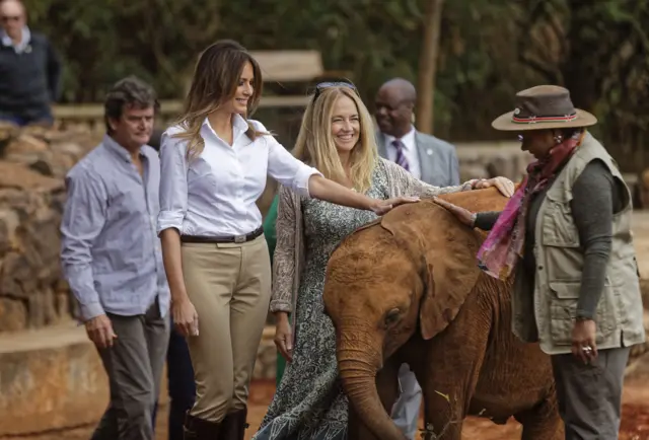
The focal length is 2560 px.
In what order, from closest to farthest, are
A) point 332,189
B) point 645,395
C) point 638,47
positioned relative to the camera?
point 332,189 → point 645,395 → point 638,47

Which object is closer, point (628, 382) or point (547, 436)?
point (547, 436)

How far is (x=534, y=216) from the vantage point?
32.7ft

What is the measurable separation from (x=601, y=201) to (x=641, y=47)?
768 inches

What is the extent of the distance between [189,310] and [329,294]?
23.7 inches

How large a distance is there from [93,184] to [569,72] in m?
18.0

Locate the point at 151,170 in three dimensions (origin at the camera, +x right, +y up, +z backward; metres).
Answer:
(-0.87, 0.25, -12.88)

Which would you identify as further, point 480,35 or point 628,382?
point 480,35

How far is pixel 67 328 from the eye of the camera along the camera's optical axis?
17257mm

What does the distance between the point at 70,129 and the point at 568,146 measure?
1234 centimetres

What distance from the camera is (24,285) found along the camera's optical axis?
17.3m

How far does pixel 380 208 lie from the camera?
35.5 feet

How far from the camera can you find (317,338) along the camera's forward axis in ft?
37.8

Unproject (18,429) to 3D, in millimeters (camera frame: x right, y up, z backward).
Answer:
(-1899, -1301, -15918)

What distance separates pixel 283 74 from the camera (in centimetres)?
2499

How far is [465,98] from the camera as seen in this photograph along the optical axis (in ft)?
101

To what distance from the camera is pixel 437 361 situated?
422 inches

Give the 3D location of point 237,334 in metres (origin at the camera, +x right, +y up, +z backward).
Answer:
(-0.37, -0.49, -11.05)

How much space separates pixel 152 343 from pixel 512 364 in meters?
2.51

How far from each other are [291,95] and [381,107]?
1025 cm

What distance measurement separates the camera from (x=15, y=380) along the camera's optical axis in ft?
52.1

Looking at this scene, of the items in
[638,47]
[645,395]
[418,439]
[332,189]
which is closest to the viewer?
[332,189]

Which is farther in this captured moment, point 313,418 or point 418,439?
point 418,439
